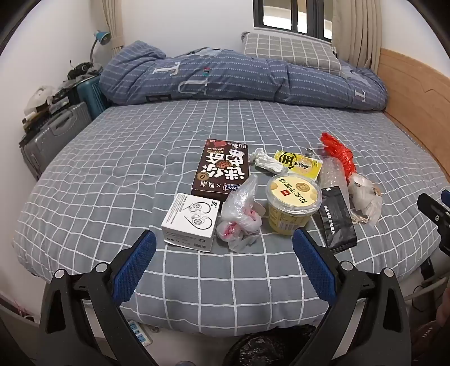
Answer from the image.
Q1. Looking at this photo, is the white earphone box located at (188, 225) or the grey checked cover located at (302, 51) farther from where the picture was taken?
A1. Looks like the grey checked cover.

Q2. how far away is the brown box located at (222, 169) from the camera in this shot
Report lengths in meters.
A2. Depth: 0.301m.

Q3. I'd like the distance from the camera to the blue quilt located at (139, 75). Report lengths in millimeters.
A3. Roughly 742mm from the viewpoint.

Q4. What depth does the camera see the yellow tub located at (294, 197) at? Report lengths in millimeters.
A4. Around 226mm.

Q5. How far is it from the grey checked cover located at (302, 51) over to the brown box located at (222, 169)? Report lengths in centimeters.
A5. The distance is about 101.2cm.

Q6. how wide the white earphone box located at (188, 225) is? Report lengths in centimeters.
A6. Around 7.0cm across.

